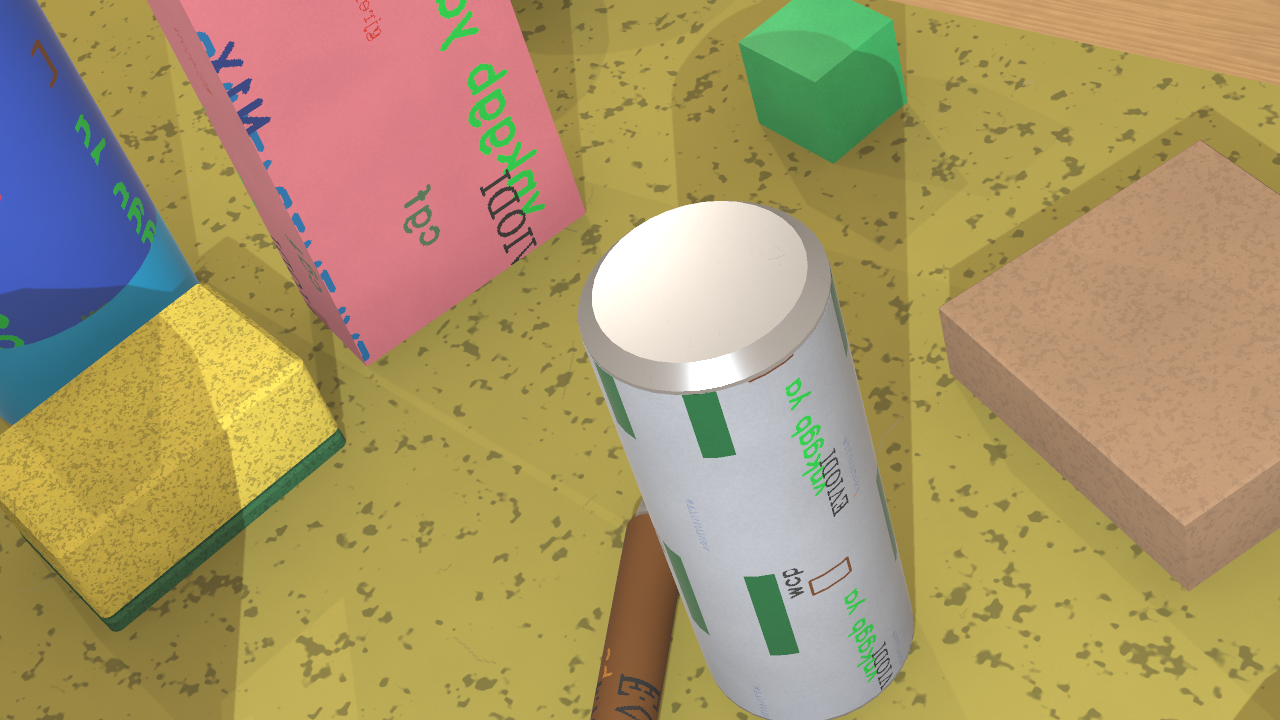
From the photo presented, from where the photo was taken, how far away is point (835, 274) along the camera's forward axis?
1.916 ft

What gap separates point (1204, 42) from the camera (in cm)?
154.9

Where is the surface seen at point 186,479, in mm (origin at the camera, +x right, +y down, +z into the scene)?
(-125, 33, 548)

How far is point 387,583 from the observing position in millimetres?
547

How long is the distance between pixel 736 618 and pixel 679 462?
0.189 feet

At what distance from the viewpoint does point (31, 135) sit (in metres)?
0.549

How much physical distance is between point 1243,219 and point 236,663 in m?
0.294

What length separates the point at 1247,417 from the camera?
1.576 ft

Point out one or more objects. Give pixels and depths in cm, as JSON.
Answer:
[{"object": "can", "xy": [753, 453], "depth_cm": 40.6}, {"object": "block", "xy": [824, 74], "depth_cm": 59.2}]

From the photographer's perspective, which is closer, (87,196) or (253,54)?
(253,54)

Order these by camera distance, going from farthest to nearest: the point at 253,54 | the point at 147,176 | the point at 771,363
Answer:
the point at 147,176 > the point at 253,54 > the point at 771,363

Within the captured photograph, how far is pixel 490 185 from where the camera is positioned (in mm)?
596

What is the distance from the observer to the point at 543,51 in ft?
2.252

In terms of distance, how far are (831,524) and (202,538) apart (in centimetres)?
21.1

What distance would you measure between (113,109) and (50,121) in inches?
6.83

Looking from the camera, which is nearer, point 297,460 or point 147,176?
point 297,460

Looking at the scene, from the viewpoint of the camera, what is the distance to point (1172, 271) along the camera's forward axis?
0.516m

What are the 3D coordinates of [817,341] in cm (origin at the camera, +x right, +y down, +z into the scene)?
(3.5, -0.4, 39.7)
